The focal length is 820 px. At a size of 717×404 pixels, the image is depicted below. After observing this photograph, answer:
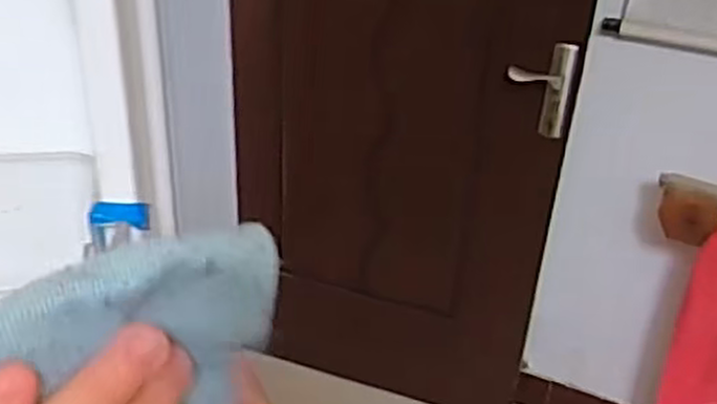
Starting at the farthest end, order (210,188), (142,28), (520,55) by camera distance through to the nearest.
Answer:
1. (520,55)
2. (210,188)
3. (142,28)

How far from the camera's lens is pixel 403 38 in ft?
6.035

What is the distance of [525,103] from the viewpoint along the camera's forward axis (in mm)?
1749

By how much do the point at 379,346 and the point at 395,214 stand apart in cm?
42.8

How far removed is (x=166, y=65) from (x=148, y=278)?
0.117m

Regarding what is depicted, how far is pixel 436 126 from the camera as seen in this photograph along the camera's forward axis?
186.0 centimetres

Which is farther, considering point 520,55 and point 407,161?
point 407,161

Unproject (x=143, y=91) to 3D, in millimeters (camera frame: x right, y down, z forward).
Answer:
(-81, -40, 312)

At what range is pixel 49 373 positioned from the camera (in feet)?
0.709

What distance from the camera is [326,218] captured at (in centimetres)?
215.6

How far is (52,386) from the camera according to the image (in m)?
0.218

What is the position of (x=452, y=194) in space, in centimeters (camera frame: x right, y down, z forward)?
(21.5, -1.3, 188.5)

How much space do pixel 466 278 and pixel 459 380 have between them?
329 mm

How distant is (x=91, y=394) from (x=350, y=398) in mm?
2176

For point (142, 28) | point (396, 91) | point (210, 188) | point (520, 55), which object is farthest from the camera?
point (396, 91)

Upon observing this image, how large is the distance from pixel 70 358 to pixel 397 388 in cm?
209.1

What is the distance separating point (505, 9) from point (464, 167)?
1.143 ft

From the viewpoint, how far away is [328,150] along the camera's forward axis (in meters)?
2.059

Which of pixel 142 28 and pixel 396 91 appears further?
pixel 396 91

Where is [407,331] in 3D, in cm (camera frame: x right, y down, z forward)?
(13.1, 34.7, 215.9)

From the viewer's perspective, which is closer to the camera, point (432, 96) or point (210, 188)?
point (210, 188)

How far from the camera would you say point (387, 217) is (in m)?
2.037

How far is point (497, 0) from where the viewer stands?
1.693 m
